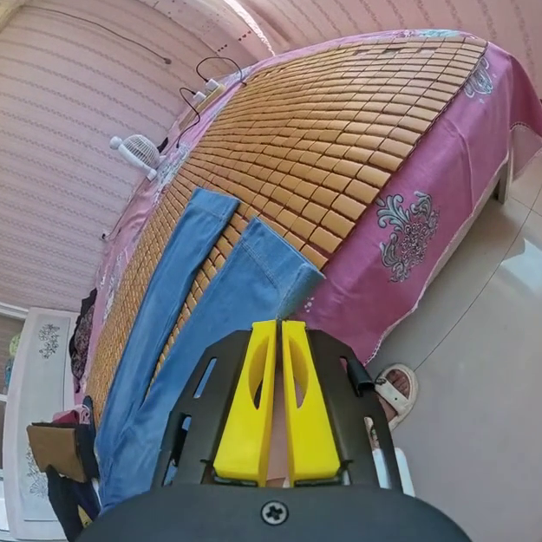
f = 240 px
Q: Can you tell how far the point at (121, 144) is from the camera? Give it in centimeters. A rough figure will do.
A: approx. 117 cm
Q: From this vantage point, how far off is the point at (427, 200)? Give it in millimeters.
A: approx. 287 mm
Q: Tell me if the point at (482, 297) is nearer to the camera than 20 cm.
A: no
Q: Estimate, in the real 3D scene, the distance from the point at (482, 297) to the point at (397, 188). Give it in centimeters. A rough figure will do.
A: approx. 56 cm
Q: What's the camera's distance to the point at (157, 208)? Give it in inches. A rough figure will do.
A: approx. 38 in
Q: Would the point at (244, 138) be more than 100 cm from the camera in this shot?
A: no
